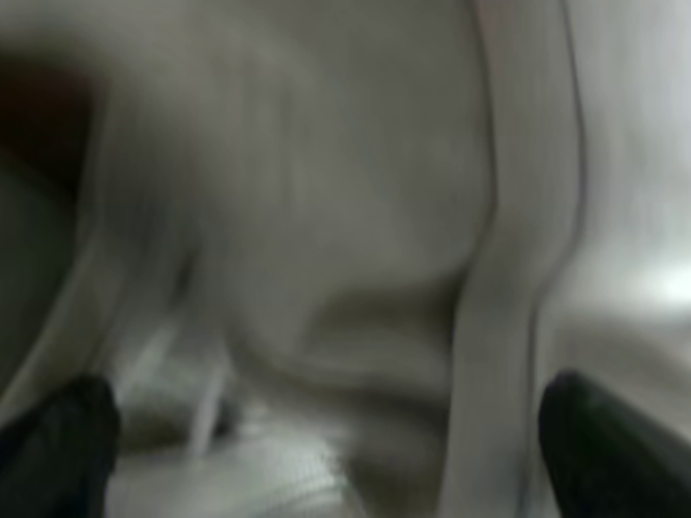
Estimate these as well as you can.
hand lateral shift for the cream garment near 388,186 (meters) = 0.011 to the right
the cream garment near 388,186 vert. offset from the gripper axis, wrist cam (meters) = 0.024 up
